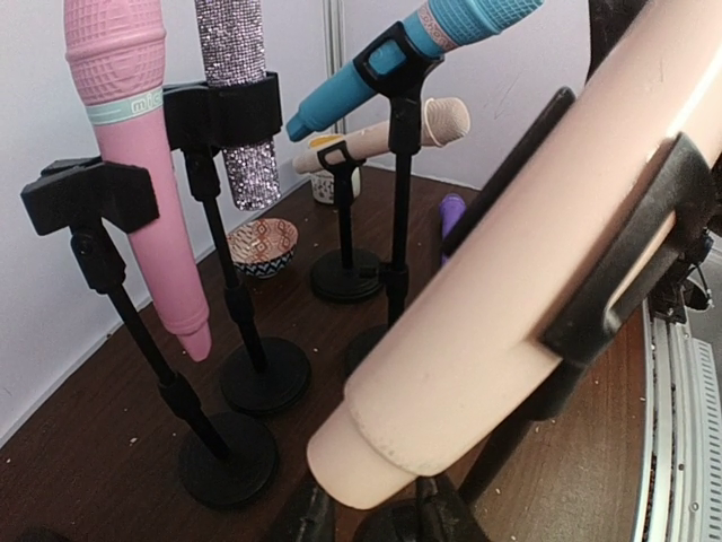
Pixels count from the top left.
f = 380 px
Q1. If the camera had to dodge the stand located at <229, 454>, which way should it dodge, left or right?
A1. right

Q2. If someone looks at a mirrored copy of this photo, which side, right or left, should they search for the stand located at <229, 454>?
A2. right

